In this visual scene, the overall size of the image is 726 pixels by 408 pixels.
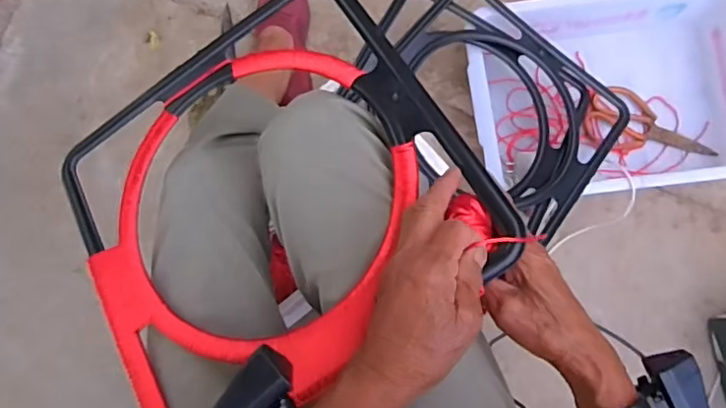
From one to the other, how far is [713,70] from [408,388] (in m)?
0.824

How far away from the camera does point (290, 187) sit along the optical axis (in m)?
0.445

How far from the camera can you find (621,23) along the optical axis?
36.20 inches

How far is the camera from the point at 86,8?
0.963 m

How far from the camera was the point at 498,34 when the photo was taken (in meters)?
0.850

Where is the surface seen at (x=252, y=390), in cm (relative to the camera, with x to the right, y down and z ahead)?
(-7.2, 12.2, 35.9)

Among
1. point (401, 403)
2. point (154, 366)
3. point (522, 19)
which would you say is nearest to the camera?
point (401, 403)

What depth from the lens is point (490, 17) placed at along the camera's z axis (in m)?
0.856

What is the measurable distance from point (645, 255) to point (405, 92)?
59.3 cm

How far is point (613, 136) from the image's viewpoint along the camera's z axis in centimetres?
83.3

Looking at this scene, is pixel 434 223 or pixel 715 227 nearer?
pixel 434 223

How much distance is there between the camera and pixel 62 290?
36.73 inches

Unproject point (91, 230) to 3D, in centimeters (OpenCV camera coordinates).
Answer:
(-25.1, 2.5, 51.2)

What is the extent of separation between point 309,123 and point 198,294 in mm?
176

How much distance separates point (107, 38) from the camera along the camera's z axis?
3.157 feet

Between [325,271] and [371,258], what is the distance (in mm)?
42

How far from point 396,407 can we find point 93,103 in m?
0.822

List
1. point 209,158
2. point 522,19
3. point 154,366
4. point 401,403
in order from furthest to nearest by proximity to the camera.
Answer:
point 522,19 > point 209,158 > point 154,366 > point 401,403

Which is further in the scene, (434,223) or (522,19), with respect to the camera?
(522,19)

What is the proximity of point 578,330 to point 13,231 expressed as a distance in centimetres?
92.3

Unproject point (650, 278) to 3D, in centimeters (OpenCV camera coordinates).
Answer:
(44.0, 11.5, 86.7)

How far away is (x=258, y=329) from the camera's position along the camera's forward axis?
0.486 meters
